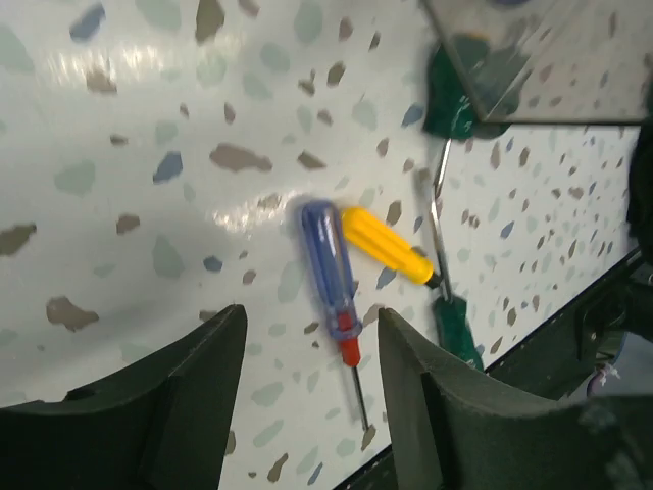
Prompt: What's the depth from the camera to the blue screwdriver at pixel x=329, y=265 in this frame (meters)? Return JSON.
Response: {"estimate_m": 0.211}

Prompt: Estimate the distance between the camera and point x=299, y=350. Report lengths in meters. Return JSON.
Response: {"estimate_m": 0.235}

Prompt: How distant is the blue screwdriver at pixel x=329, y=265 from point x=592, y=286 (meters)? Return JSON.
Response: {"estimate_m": 0.397}

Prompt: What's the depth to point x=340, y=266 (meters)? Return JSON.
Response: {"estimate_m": 0.214}

